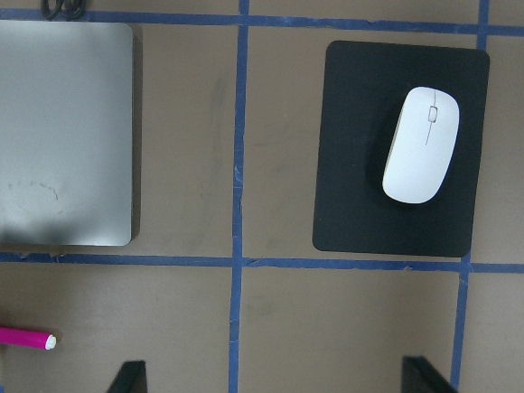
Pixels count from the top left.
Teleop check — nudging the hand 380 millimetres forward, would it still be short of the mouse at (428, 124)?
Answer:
no
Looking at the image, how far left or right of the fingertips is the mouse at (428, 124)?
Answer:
0.167 metres to the right
